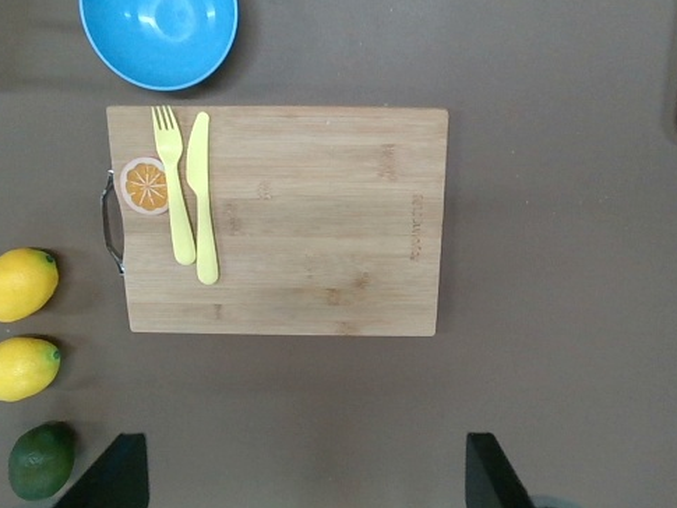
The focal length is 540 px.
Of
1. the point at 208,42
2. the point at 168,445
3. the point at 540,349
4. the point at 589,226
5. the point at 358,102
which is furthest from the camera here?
the point at 168,445

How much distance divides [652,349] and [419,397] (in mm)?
263

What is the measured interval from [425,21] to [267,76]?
0.157 m

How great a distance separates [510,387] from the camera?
0.610 metres

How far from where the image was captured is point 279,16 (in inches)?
19.62

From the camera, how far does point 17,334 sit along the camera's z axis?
59.8cm

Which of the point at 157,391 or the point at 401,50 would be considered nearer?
the point at 401,50

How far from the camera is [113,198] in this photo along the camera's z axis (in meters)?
0.550

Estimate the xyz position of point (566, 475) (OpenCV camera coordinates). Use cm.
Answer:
(27.0, 26.3, 64.4)

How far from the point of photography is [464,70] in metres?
0.511

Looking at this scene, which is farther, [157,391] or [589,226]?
[157,391]

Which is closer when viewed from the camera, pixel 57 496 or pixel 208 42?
pixel 208 42

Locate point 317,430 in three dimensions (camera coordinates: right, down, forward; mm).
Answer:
(-24, 203, 629)

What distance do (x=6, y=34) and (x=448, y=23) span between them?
0.418m

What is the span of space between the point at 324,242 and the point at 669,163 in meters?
0.356

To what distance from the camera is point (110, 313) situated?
0.589 metres

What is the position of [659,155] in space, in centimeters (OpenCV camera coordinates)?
(32.1, -9.9, 53.3)

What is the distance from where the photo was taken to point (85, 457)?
2.108 feet

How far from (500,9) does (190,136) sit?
31.5cm

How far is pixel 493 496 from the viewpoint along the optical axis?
12.2 centimetres

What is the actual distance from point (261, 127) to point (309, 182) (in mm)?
69

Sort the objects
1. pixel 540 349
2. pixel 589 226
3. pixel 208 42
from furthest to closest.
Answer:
1. pixel 540 349
2. pixel 589 226
3. pixel 208 42

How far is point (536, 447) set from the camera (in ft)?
2.077
